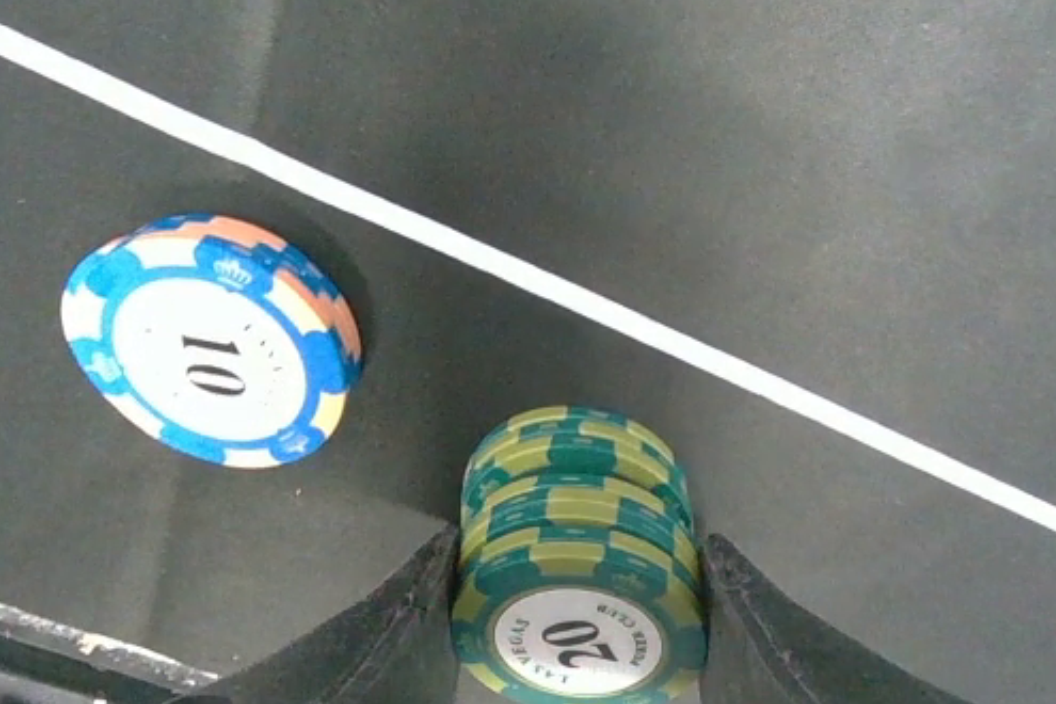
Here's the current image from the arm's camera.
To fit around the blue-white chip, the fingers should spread 42 millimeters.
